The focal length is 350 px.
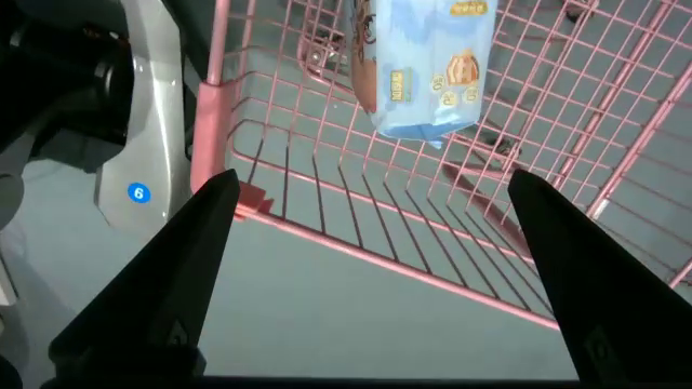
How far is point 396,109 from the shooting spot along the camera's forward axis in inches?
8.50

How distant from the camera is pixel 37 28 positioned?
2.160ft

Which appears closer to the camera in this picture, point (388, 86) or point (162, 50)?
point (388, 86)

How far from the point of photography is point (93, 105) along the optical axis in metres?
0.706

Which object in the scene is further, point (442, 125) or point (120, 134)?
point (120, 134)

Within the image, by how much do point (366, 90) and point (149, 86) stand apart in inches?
24.57

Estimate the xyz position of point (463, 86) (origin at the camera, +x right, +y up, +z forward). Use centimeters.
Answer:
(7.4, 6.6, 21.4)

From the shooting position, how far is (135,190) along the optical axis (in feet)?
2.588

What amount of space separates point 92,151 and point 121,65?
0.648 feet

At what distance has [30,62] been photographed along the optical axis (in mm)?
653

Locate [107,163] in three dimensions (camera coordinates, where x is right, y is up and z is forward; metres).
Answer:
(-0.501, 0.071, 0.762)

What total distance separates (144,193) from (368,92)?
2.407ft

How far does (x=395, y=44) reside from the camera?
200mm

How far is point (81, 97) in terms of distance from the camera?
692 mm

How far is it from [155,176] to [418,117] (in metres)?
0.713

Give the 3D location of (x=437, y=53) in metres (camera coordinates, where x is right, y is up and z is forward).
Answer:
(0.056, 0.083, 0.205)

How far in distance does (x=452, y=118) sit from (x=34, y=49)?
0.798m

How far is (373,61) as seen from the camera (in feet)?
0.679

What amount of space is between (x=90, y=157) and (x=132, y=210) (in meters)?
0.141

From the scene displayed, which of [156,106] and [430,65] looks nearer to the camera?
[430,65]

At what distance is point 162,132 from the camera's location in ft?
2.390
